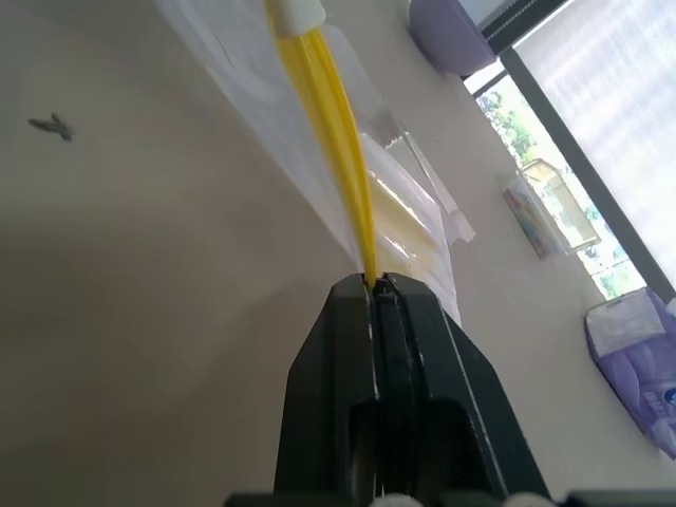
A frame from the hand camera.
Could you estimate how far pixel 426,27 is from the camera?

Depth: 471 millimeters.

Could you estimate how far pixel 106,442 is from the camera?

Depth: 72 millimeters.

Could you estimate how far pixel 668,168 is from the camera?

Depth: 717 millimeters.

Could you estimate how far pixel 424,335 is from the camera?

Depth: 69 millimeters.

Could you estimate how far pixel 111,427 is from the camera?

Depth: 74 millimeters.

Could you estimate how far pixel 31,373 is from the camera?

Depth: 69 millimeters.

